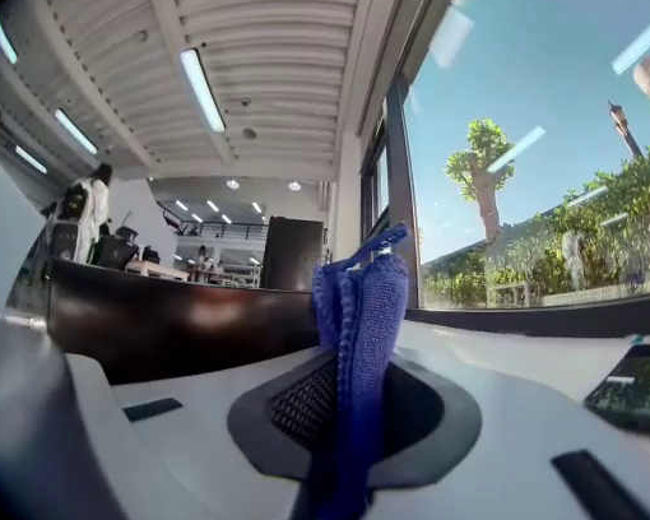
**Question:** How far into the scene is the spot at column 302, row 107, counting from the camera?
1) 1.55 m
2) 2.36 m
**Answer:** 2

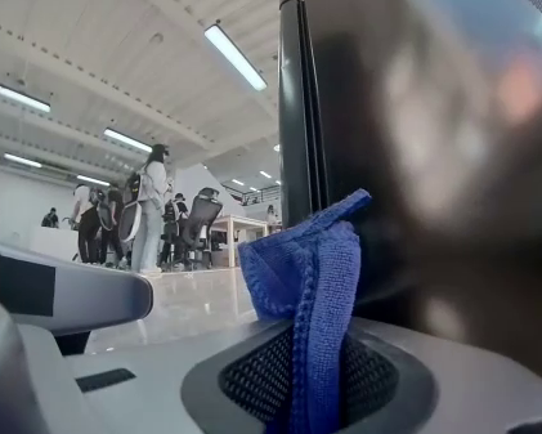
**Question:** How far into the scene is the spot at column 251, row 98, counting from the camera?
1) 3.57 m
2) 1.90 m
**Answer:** 1

